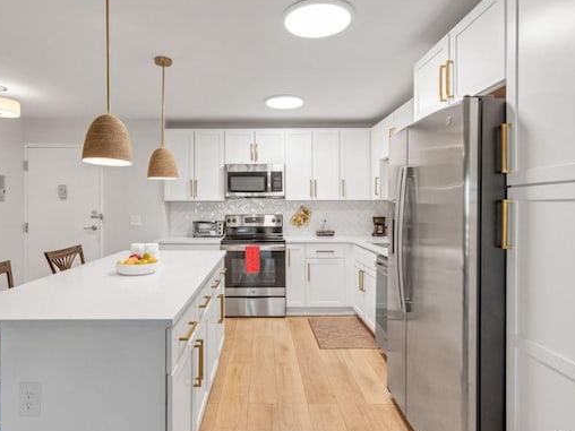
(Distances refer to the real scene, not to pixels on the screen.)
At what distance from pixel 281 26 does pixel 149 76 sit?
54.5 inches

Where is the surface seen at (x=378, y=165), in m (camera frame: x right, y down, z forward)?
(1.05, -0.58, 4.28)

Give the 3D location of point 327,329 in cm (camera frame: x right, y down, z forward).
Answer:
(41, 118, 380)

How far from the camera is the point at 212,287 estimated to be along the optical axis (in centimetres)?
242

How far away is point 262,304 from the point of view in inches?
165

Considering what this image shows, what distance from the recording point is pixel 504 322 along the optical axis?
155 centimetres

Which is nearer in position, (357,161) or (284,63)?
(284,63)

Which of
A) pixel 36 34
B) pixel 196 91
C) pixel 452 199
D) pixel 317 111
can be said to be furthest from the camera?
pixel 317 111

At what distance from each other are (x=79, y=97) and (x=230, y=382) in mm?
3111

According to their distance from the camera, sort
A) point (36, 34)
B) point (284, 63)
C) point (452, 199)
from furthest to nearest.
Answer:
point (284, 63) → point (36, 34) → point (452, 199)

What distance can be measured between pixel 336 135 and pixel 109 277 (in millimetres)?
3296

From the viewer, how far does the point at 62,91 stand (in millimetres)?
3325

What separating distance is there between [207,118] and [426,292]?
349cm

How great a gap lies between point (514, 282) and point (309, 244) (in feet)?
9.37

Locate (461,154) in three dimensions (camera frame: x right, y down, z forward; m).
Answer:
(0.72, -0.26, 1.55)

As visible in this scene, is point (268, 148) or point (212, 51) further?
point (268, 148)

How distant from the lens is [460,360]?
5.14 feet

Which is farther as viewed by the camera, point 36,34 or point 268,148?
point 268,148

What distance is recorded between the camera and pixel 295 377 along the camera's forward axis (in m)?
2.73

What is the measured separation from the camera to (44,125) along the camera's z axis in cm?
437

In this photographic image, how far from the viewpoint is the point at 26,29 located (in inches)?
84.3

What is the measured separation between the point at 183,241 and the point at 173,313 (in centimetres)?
304

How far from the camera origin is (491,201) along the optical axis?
1.53 meters
